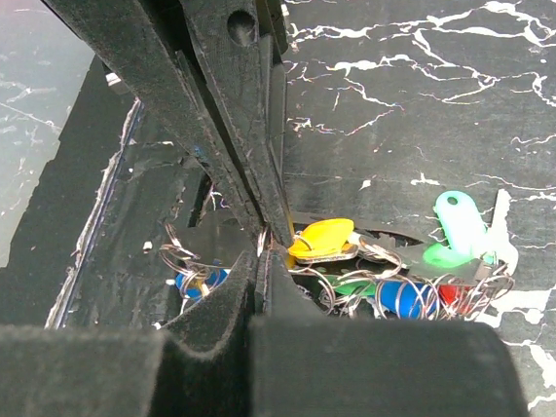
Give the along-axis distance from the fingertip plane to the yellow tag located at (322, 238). Roughly 2.2 centimeters.
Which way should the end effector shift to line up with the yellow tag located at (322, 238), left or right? Right.
